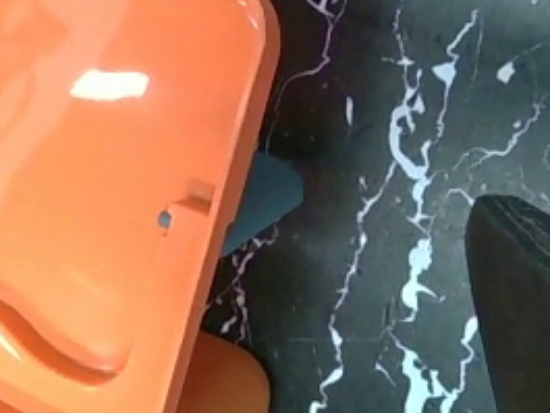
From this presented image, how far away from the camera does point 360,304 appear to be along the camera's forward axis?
1.078 ft

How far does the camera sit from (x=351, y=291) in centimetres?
32.8

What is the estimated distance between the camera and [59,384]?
261 millimetres

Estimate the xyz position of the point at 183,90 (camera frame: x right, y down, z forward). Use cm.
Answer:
(-2.7, -3.5, 24.3)

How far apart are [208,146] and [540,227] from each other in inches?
5.36

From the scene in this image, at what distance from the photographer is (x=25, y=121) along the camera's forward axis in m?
0.269

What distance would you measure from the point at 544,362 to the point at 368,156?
0.199 metres

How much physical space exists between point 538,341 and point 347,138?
20.0 centimetres

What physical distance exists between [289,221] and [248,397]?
0.239ft

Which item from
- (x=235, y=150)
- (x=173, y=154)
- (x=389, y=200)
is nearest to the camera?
(x=235, y=150)

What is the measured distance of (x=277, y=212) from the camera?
0.913ft

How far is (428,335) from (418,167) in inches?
2.60

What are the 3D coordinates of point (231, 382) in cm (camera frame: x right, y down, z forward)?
(-1.7, 6.9, 33.5)

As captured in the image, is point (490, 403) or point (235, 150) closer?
point (235, 150)

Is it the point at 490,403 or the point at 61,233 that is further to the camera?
the point at 490,403

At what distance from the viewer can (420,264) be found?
0.313 metres

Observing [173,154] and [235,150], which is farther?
[173,154]

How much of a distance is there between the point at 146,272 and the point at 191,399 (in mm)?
78

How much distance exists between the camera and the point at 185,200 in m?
0.245

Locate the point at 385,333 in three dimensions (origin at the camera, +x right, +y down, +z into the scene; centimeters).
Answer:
(4.3, 4.9, 32.7)

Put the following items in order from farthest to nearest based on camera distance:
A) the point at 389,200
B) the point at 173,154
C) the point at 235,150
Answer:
the point at 389,200 → the point at 173,154 → the point at 235,150

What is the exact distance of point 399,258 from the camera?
315mm

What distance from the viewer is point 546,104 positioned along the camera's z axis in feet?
0.905
